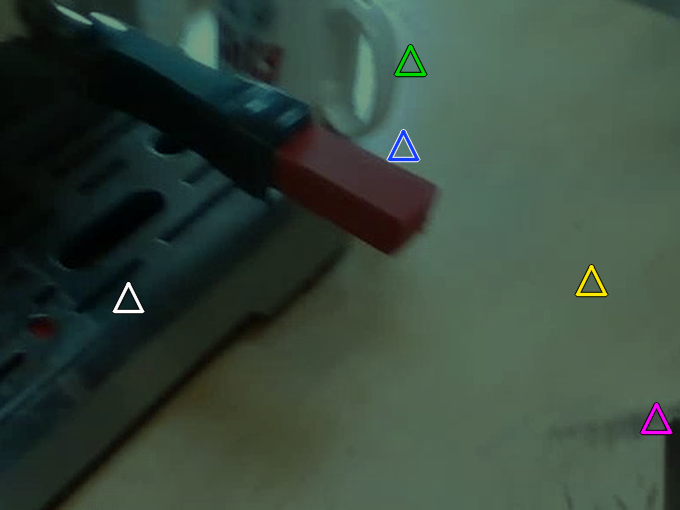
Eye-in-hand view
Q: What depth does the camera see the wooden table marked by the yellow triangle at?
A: 50.4 cm
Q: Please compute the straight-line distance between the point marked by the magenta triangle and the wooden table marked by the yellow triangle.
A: 8.1 cm
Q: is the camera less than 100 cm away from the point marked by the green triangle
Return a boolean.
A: true
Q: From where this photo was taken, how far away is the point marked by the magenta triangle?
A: 44.7 cm
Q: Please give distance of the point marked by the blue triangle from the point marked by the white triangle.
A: 21.9 cm
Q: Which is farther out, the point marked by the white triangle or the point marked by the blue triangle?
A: the point marked by the blue triangle
